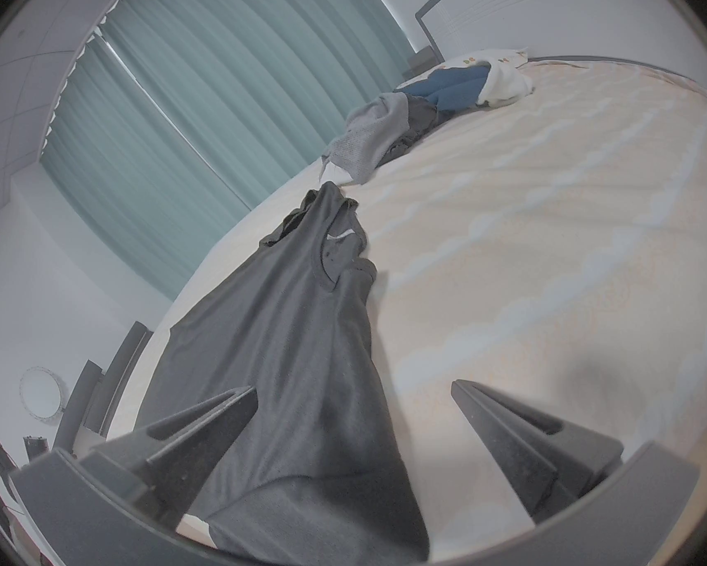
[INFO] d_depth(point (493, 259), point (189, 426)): 70 mm.
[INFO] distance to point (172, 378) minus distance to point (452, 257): 135 mm.
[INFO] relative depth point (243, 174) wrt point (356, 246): 1205 mm.
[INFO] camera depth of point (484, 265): 121 mm.
